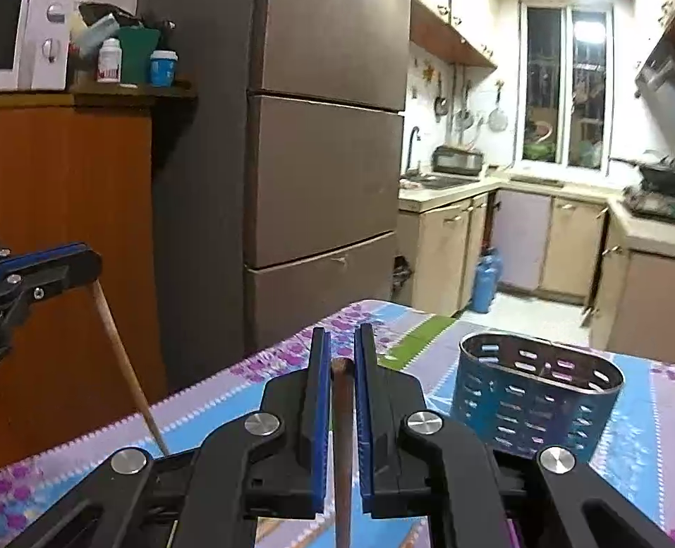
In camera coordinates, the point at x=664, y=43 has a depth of 1.4 m.
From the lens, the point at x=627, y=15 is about 2.3 m away.
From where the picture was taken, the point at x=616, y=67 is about 2.5 m away.
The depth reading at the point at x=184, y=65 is 0.9 m.
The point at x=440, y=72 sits 2.9 m from the camera.
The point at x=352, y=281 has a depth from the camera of 1.1 m.
